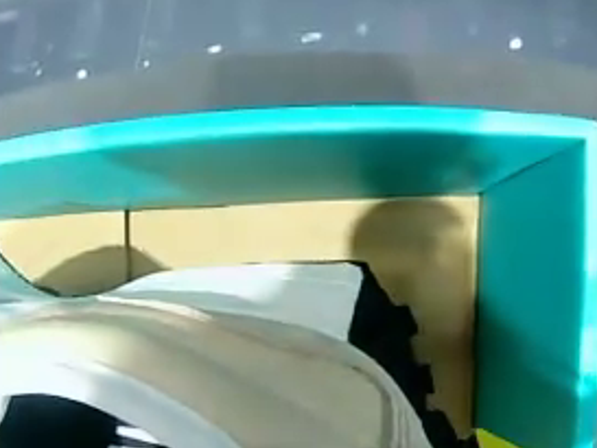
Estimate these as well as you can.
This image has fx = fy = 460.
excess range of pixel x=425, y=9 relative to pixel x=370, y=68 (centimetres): 72
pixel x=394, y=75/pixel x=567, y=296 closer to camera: pixel x=567, y=296
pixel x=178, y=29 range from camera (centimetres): 105
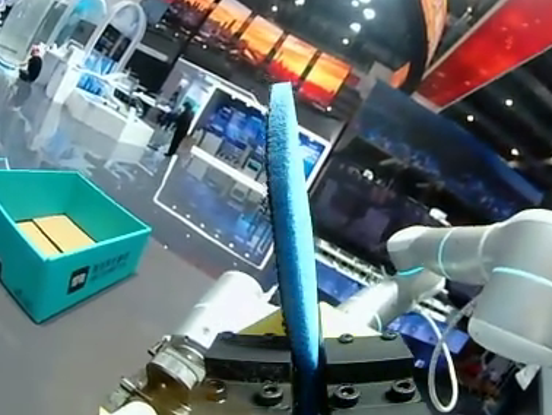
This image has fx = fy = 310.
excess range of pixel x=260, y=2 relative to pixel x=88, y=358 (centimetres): 535
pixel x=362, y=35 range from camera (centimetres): 537
